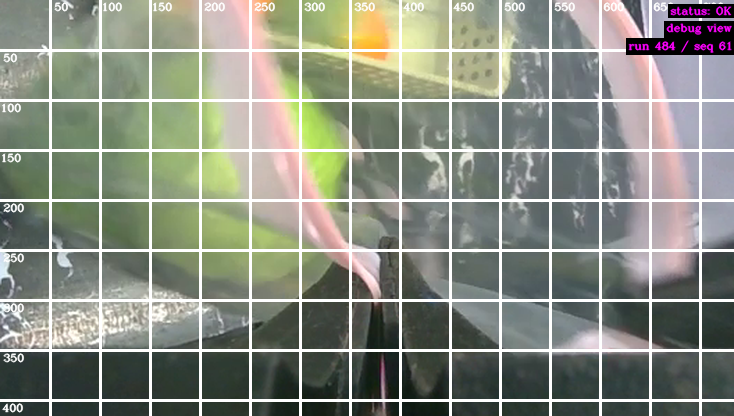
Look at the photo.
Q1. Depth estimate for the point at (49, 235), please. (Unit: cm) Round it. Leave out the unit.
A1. 38

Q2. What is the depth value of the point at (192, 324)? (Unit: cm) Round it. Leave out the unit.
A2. 43

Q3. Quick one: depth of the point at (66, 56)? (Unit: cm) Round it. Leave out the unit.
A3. 38

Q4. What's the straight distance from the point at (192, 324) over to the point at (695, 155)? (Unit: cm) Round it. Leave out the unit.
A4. 68

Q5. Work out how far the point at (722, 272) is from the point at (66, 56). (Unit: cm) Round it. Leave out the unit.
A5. 38

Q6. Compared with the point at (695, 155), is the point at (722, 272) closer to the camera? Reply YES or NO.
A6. YES

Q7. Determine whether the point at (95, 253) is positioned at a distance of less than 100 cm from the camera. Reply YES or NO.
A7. YES

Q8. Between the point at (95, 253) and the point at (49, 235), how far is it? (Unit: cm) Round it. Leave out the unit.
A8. 3

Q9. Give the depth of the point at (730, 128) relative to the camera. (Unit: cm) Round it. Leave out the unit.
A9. 74

